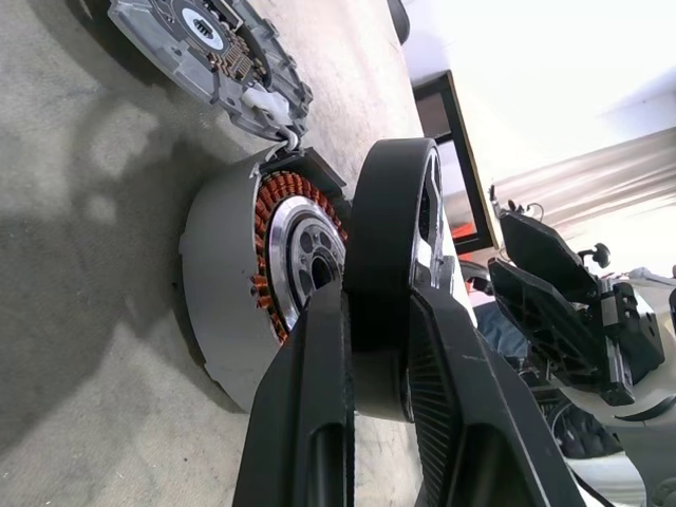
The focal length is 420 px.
Relative to the camera, is the surface at (73, 95) nearer than the surface at (317, 311)? Answer: Nope
So how far away from us is the surface at (188, 285) in this picture? I need it in centimetres. Answer: Somewhere near 11.7 cm.
Depth reading at the surface at (79, 416)? I need it in centimetres. Answer: Close to 8.7 cm.
Find the depth of the surface at (388, 348). I need it in centimetres. Answer: Estimated at 9.5 cm.
How far would I have to move to get from the surface at (317, 311) to the surface at (79, 416) in a straight line? I need it in centimetres. Answer: Somewhere around 5.6 cm.
